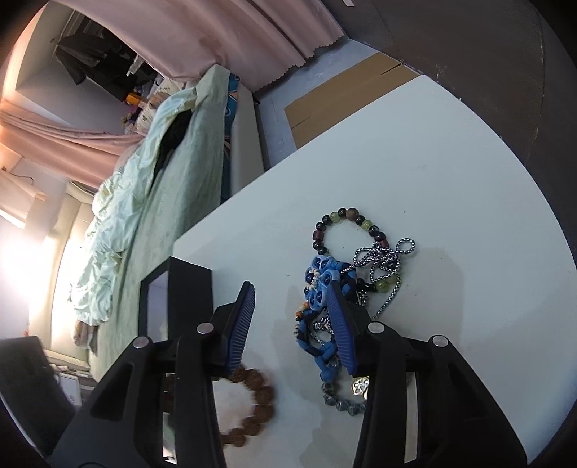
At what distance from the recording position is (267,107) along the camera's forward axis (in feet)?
4.368

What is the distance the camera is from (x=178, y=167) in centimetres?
55.4

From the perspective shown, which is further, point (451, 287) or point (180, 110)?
point (180, 110)

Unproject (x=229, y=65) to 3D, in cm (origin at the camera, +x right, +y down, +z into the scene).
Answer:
(-40.3, -112.4, 115.8)

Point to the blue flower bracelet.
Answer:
[320, 284]

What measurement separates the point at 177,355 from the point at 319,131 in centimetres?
100.6

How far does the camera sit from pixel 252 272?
21.9 centimetres

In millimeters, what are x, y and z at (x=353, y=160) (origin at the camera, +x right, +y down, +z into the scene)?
(58, -65, 189)

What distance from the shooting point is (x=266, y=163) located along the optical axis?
102.3 cm

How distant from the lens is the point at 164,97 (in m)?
1.292

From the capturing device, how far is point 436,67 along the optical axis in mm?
514

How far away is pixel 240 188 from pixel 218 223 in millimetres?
395

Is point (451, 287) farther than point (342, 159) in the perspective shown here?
No

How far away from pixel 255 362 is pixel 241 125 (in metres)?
0.951

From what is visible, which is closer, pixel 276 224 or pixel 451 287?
pixel 451 287

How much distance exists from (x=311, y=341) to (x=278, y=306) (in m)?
0.045

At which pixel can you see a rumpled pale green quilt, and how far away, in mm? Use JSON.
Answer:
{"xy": [127, 201], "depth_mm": 677}

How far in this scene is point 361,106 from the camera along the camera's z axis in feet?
2.693

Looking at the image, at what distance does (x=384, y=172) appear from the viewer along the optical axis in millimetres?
165
